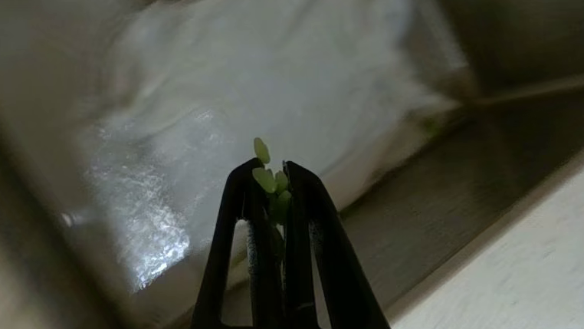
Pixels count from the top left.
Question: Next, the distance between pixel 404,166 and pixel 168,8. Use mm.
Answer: 302 mm.

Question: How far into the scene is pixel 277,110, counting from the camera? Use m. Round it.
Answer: 0.53 m.

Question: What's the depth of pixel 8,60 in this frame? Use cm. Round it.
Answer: 44 cm.

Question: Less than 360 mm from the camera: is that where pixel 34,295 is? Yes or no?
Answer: Yes.

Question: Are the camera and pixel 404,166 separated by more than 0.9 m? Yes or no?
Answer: No.

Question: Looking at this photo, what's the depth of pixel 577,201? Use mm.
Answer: 385 mm.

